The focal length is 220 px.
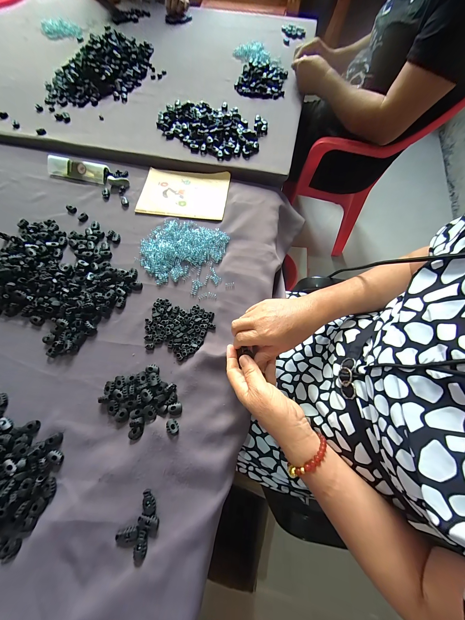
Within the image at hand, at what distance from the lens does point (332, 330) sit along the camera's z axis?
38.1 cm

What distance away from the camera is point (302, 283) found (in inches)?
20.56

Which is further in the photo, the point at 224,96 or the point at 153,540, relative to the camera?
the point at 224,96

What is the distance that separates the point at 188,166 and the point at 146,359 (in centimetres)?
49.0

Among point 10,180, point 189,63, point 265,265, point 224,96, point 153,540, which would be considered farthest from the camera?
point 189,63

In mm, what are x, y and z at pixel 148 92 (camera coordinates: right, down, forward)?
(-264, -688, 696)

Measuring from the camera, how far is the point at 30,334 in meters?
0.418

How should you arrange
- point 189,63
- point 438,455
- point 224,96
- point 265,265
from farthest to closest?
1. point 189,63
2. point 224,96
3. point 265,265
4. point 438,455

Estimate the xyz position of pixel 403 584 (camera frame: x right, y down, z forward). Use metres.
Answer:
(0.173, 0.278, 0.223)

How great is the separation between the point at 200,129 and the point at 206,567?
869 mm

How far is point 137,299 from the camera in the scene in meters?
0.443

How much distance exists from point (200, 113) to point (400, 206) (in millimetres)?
1232

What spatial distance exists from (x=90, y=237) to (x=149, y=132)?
0.366 meters

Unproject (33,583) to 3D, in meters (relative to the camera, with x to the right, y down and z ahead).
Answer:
(-0.256, 0.353, 0.284)

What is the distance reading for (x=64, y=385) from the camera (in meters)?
0.383

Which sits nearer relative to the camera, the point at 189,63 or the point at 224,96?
the point at 224,96

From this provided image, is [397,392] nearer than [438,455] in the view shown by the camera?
No

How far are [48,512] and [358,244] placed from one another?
1603 mm

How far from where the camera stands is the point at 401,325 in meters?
0.240

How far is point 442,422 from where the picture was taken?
18.9 centimetres

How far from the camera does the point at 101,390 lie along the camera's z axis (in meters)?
0.379

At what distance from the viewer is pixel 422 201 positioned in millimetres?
1241

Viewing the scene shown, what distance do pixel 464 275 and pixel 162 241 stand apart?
471mm
